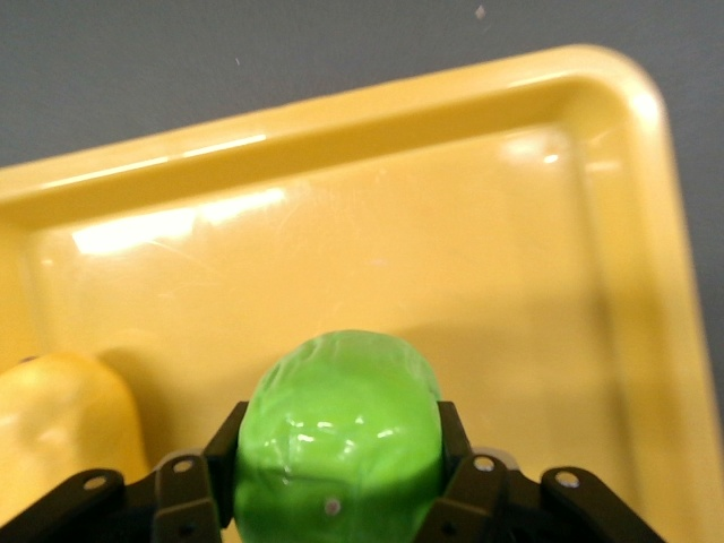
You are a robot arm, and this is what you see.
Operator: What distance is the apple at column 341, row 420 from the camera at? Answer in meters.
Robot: 0.128 meters
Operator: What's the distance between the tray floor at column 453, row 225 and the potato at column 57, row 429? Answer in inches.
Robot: 7.9 inches
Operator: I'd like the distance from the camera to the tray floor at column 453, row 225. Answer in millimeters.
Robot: 222 millimeters
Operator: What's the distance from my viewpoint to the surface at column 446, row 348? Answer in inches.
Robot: 8.8 inches
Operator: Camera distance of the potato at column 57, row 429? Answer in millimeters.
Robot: 185 millimeters
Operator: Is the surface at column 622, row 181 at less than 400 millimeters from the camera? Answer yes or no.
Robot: Yes
